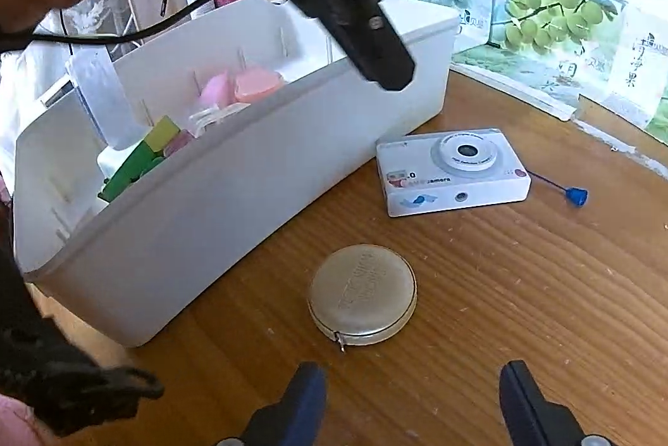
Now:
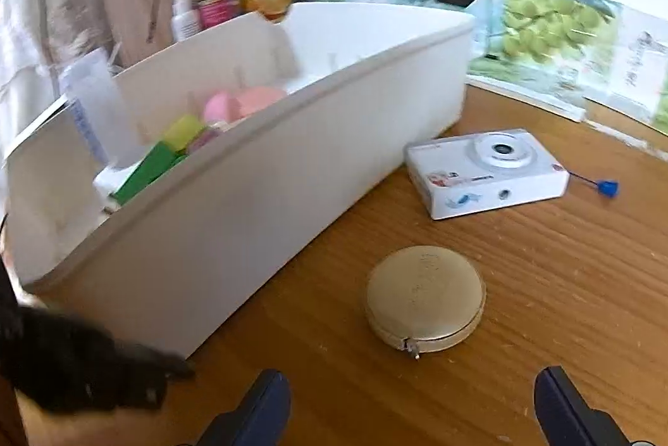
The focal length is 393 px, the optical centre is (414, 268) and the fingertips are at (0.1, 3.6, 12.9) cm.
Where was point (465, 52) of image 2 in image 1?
[449, 48]
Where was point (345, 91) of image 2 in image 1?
[323, 89]
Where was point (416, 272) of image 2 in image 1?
[352, 270]
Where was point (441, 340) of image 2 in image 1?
[366, 336]
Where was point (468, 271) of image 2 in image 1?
[403, 273]
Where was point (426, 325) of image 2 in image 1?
[354, 321]
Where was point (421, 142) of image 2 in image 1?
[391, 138]
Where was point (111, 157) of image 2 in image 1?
[111, 139]
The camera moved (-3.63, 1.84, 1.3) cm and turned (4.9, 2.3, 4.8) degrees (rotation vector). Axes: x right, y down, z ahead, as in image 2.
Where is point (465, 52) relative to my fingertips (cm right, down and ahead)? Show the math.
Same point in image 1: (449, 48)
Lens distortion: too large to triangulate
Depth ≈ 24.4 cm
Right of the camera ≈ 3.6 cm
Down from the camera ≈ -15.2 cm
From the fingertips = (right, down, depth) − fingertips = (3.6, -15.2, 24.4) − (0.1, 3.6, 12.9) = (3.5, -18.8, 11.5) cm
If I closed now, would that point be between the fingertips? no
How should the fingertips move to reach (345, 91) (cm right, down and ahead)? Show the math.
Same point in image 1: (323, 89)
Lens distortion: too large to triangulate
Depth ≈ 16.8 cm
Right of the camera ≈ -3.2 cm
Down from the camera ≈ -8.3 cm
From the fingertips = (right, down, depth) − fingertips = (-3.2, -8.3, 16.8) − (0.1, 3.6, 12.9) = (-3.3, -11.9, 3.9) cm
If I closed now, would that point be between the fingertips? no
